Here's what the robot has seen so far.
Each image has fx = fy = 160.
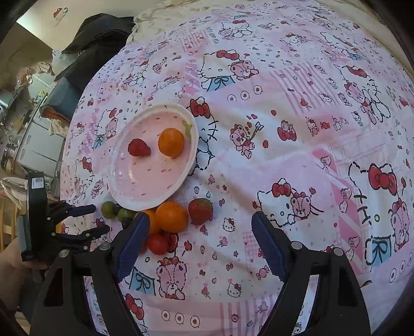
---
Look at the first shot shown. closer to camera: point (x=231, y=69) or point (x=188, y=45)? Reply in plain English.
Between point (x=188, y=45) and point (x=231, y=69), the nearer to the camera turns out to be point (x=231, y=69).

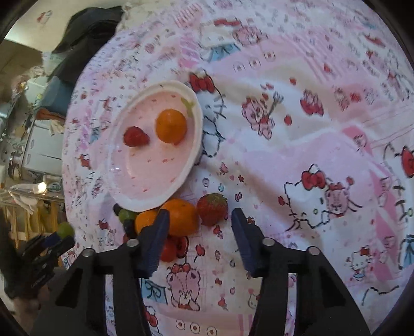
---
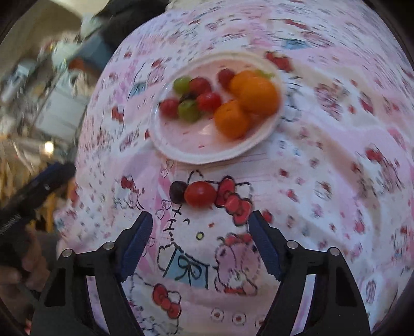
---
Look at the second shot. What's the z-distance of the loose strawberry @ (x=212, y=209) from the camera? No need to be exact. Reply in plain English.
The range from the camera to the loose strawberry @ (x=212, y=209) is 0.15 m.

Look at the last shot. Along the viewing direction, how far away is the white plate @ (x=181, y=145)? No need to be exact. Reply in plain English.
The white plate @ (x=181, y=145) appears at a camera distance of 0.21 m.

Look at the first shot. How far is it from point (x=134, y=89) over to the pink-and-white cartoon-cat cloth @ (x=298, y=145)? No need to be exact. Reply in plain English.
A string stretched from point (x=134, y=89) to the pink-and-white cartoon-cat cloth @ (x=298, y=145) would measure 0.41 m.

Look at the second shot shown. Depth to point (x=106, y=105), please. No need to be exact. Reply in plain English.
The image puts point (x=106, y=105) at a depth of 0.31 m.

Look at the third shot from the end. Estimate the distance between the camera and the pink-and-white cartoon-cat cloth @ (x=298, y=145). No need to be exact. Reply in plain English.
Looking through the camera, the pink-and-white cartoon-cat cloth @ (x=298, y=145) is about 0.17 m away.

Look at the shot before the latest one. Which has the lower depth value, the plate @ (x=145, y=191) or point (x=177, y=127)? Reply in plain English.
Comparing the plate @ (x=145, y=191) and point (x=177, y=127), the smaller distance from the camera belongs to point (x=177, y=127).

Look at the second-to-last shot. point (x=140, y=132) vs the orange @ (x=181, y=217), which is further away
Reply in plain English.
Between point (x=140, y=132) and the orange @ (x=181, y=217), the greater distance from the camera belongs to point (x=140, y=132).

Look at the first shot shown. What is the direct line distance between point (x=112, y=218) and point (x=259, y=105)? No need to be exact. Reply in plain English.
A string stretched from point (x=112, y=218) to point (x=259, y=105) would measure 0.31 m.

